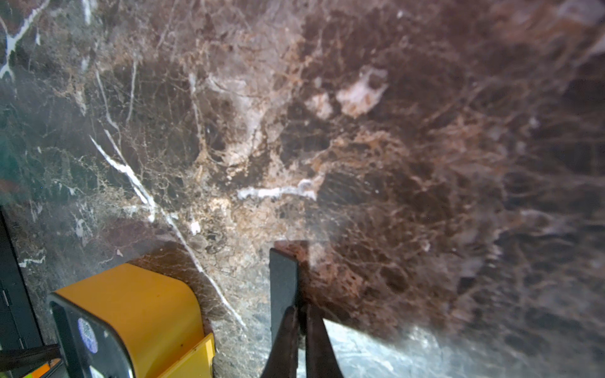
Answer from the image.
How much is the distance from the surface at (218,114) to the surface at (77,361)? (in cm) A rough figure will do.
About 20cm.

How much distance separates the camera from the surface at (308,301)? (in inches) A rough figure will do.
The surface at (308,301) sits about 4in away.

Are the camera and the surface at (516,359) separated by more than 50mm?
Yes

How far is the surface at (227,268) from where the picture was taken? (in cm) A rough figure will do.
Roughly 12cm.

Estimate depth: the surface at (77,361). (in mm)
153mm, roughly.

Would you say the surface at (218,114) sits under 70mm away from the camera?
No

